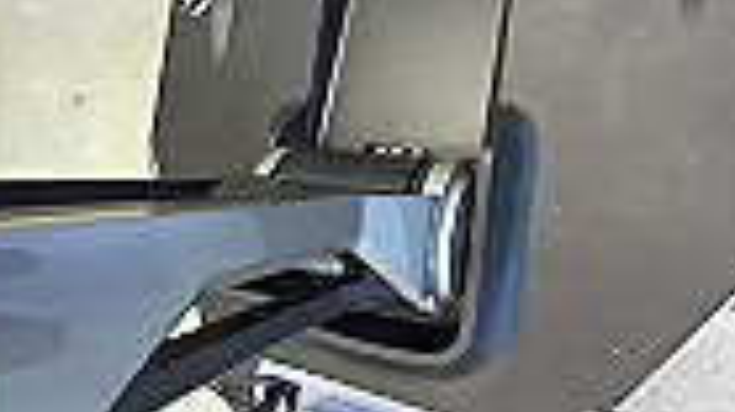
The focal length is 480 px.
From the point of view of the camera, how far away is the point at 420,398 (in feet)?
1.36

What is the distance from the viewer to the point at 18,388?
0.12m

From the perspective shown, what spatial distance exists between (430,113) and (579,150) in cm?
15.0

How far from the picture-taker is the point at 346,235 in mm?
253

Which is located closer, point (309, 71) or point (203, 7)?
point (309, 71)

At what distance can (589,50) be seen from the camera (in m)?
0.37

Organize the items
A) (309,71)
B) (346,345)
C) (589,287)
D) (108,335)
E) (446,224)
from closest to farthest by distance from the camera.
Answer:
1. (108,335)
2. (446,224)
3. (589,287)
4. (346,345)
5. (309,71)

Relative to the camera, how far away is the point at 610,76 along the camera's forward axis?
0.37m

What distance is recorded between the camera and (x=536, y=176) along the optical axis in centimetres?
38.0

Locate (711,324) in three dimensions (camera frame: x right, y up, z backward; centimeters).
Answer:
(23.3, -8.1, -32.4)

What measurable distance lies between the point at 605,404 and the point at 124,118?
38.08 inches

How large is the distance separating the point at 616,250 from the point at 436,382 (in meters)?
0.18

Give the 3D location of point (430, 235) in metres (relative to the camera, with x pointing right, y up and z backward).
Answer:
(0.044, -0.020, -0.334)

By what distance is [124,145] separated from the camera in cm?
97.3

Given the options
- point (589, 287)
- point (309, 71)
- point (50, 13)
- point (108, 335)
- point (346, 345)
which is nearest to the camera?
point (108, 335)

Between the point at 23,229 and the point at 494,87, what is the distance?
38.2 centimetres

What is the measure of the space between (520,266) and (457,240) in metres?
0.07

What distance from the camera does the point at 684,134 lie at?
0.34 m

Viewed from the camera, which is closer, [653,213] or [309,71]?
[653,213]

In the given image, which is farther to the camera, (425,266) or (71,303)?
(425,266)

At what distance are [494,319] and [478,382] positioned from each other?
5.5 centimetres

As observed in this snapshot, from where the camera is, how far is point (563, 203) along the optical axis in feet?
1.22

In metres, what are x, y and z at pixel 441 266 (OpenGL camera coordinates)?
(0.052, -0.043, -0.336)
